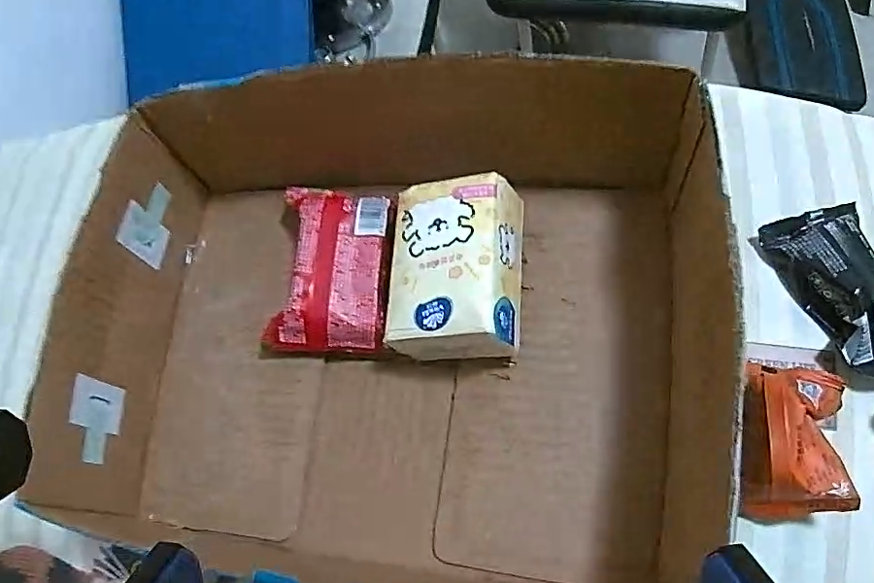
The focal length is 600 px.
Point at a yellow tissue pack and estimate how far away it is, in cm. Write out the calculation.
Location: (455, 267)
Edge pixels: (392, 263), (522, 270)
Span in the image = sqrt((522 - 392)^2 + (270 - 263)^2) = 130 px
Real span: about 6.8 cm
Depth = focal length * real span / span in the image = 600 * 6.8 / 130 = 31.4 cm
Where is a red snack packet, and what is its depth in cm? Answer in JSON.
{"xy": [332, 287], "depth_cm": 32.4}
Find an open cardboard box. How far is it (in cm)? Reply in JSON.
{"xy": [706, 340], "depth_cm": 24.4}
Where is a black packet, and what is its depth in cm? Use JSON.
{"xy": [842, 291], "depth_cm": 29.2}
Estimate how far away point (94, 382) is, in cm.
30.5
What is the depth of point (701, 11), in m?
0.73
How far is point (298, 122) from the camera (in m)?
0.32
